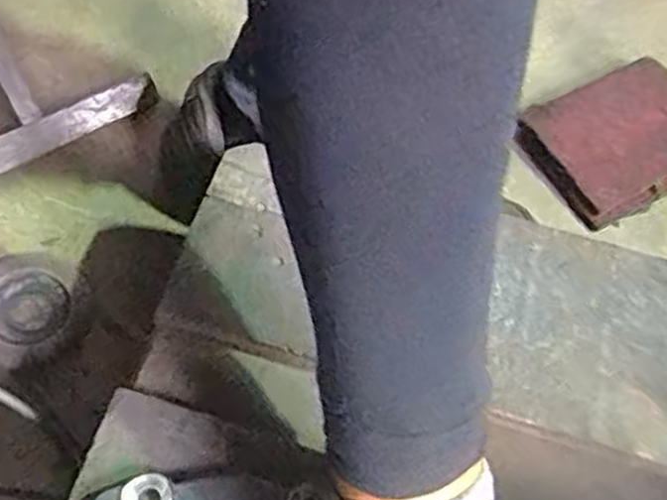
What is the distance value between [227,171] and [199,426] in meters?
0.155

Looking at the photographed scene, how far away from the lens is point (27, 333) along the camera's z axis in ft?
1.800

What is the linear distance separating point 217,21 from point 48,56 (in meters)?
0.155

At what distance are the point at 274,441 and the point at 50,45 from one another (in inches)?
17.54

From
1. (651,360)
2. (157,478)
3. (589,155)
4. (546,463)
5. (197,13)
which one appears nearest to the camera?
(157,478)

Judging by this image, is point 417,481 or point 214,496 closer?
point 417,481

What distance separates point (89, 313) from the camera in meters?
0.564

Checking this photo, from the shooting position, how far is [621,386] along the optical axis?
0.428 meters

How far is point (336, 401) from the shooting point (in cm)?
28.6

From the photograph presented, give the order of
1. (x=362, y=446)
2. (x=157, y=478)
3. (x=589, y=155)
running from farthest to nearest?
1. (x=589, y=155)
2. (x=157, y=478)
3. (x=362, y=446)

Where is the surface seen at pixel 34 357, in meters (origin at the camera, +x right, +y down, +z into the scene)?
(-0.209, 0.075, 0.541)

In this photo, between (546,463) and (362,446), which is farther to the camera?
(546,463)

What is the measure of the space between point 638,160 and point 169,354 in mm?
427

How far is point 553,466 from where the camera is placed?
55.5cm

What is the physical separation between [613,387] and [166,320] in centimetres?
24.4

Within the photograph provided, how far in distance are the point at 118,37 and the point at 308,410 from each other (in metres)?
0.437

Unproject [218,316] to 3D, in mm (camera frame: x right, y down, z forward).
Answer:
(-64, 37, 432)

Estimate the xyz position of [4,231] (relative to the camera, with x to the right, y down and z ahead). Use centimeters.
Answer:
(-24.9, -1.4, 58.7)

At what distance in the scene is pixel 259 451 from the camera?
1.273ft

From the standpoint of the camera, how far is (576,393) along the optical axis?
0.424 metres

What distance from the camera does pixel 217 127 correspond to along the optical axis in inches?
21.63

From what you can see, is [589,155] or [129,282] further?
[589,155]

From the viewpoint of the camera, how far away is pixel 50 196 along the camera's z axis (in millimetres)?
603
